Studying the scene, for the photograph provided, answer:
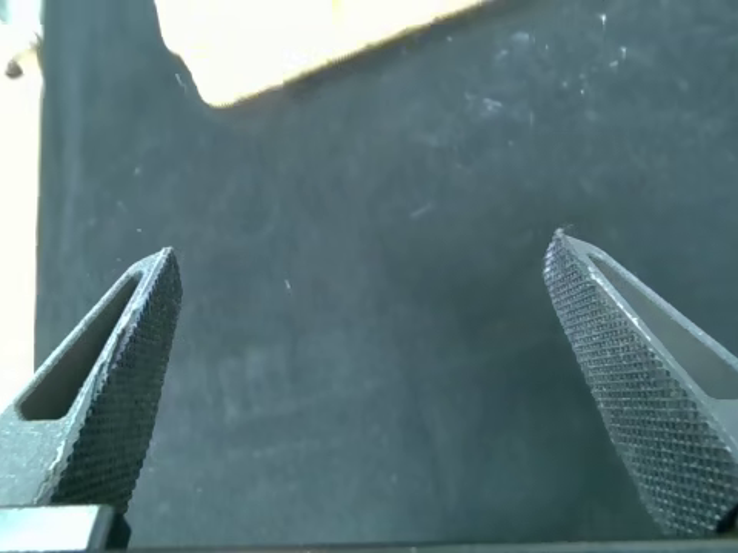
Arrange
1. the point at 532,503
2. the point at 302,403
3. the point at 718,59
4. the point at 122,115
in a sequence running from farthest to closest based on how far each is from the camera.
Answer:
the point at 122,115 → the point at 718,59 → the point at 302,403 → the point at 532,503

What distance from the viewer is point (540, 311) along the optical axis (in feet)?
1.04

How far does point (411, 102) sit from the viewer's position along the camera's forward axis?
0.41m

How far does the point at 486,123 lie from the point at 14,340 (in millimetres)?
443

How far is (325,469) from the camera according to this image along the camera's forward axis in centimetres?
29.8

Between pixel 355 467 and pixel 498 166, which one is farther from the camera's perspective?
pixel 498 166

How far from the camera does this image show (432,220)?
1.193 ft

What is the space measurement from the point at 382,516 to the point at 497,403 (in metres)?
0.09

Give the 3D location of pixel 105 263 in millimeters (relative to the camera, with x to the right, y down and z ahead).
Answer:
(-226, -11, 405)

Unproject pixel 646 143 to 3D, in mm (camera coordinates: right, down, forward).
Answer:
(186, -90, 351)

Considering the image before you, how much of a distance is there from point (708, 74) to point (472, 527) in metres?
0.34

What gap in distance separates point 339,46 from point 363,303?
236 mm

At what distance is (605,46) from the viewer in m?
0.39

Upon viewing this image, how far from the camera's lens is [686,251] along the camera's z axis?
1.047 ft

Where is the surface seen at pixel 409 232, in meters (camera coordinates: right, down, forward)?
(0.029, -0.032, 0.365)

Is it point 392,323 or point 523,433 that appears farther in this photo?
point 392,323

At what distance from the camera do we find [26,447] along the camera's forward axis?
65 mm

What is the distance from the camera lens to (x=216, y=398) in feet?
1.10

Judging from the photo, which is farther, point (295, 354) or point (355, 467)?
point (295, 354)

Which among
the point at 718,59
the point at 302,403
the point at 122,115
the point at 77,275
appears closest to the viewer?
the point at 302,403

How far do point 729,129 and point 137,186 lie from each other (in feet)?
1.48

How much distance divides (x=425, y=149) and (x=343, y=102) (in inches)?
3.53

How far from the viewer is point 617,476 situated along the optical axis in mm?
276
